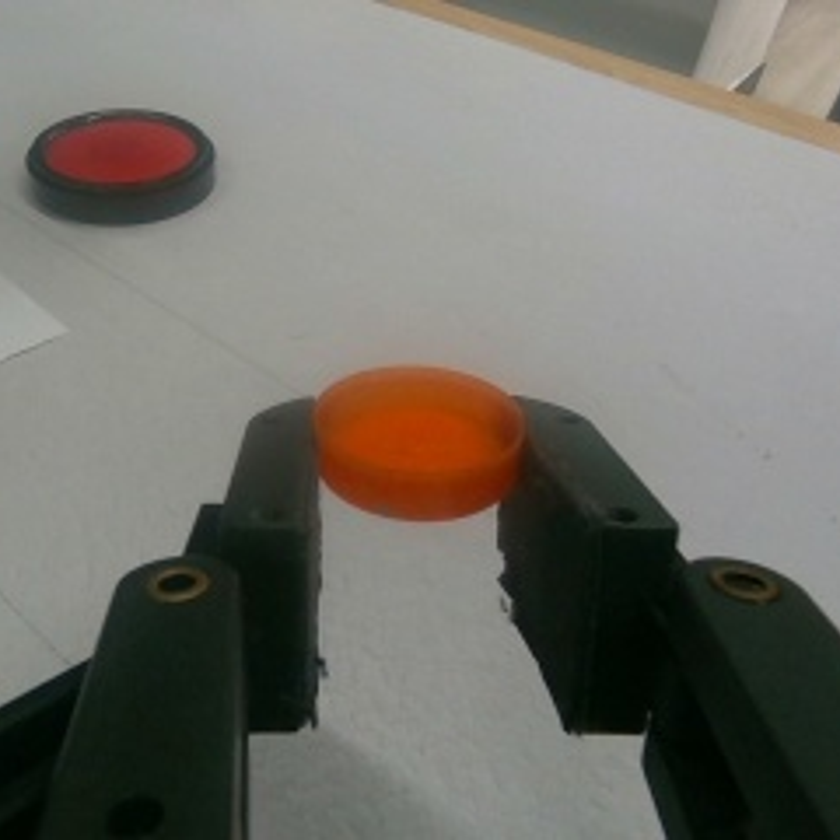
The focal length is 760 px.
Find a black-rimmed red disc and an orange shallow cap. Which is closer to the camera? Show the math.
Black-rimmed red disc: at (117, 162), depth ≈ 27.8 cm
Orange shallow cap: at (421, 428), depth ≈ 10.7 cm
Depths: 10.7 < 27.8
Closer to the camera: orange shallow cap
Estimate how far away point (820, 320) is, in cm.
25.6
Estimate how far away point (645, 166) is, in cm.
32.9
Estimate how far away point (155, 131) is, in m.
0.30
